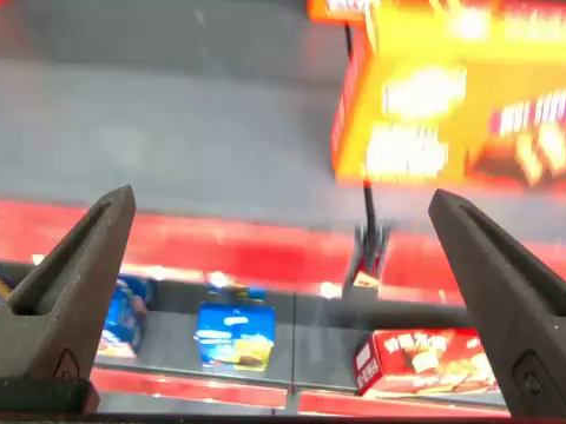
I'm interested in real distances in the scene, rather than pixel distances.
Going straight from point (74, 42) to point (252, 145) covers twenty centimetres.
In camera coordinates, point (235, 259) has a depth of twenty-four centimetres.
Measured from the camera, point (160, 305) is sixty-one centimetres away.
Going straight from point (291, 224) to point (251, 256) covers three centimetres.
